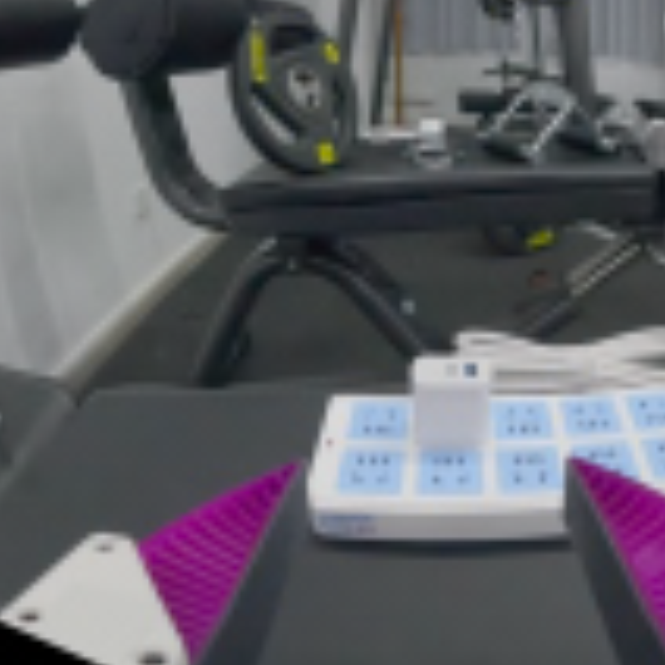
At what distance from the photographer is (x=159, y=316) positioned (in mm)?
1714

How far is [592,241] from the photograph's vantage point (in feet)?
6.38

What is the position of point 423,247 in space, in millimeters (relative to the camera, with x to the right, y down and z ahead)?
(351, -329, 2105)

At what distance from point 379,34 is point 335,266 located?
2878 mm

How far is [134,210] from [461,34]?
3.31m

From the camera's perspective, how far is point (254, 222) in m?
0.80

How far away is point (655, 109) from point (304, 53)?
2.35 m

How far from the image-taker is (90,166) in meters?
1.38

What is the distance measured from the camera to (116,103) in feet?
4.76

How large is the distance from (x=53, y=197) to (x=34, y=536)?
1.17 meters

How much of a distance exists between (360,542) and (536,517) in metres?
0.10

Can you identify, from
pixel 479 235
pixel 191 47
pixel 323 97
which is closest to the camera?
pixel 191 47

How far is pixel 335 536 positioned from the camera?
29.9cm

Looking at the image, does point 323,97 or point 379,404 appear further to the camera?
point 323,97

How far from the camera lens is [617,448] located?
11.17 inches

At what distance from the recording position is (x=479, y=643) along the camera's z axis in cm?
22.6

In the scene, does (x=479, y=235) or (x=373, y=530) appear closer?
(x=373, y=530)

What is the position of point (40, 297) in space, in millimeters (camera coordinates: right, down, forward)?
(-739, -60, 1230)

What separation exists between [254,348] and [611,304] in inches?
43.56

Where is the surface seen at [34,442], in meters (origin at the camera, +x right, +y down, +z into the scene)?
(-0.247, 0.095, 0.391)

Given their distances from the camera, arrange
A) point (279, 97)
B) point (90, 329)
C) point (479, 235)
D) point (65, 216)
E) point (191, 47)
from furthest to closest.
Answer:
point (479, 235), point (90, 329), point (65, 216), point (279, 97), point (191, 47)

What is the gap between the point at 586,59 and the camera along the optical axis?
178.2cm

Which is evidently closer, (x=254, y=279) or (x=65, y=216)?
(x=254, y=279)
